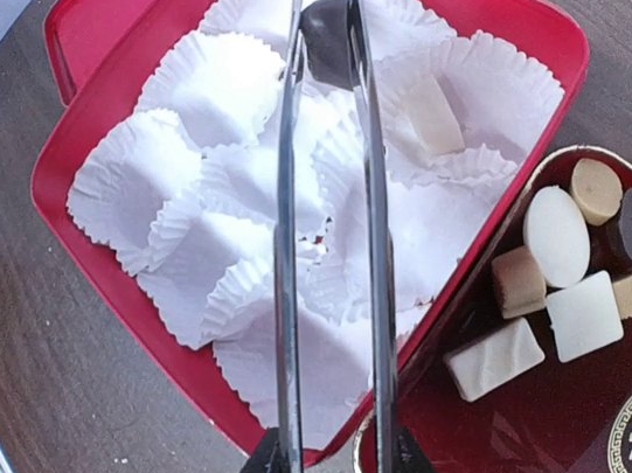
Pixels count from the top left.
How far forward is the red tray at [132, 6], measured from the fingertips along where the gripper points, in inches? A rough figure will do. 9 inches forward.
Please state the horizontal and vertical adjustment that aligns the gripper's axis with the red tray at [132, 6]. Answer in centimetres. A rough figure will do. 16 centimetres left; 15 centimetres up.
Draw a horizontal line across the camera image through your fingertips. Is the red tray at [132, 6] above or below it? Above.
